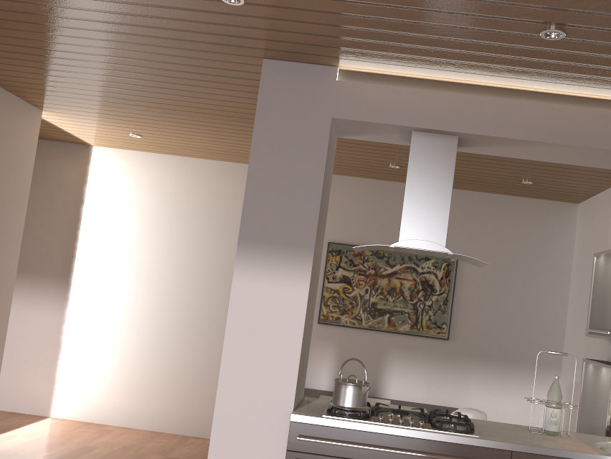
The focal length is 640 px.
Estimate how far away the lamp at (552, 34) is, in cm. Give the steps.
Edge pixels: (539, 33), (565, 33)
Physical span ≈ 10.7 cm
Span in the image = 565 − 539 = 26 px
Depth = focal length × physical span ÷ span in the image = 640 × 10.7 ÷ 26 = 263.4 cm
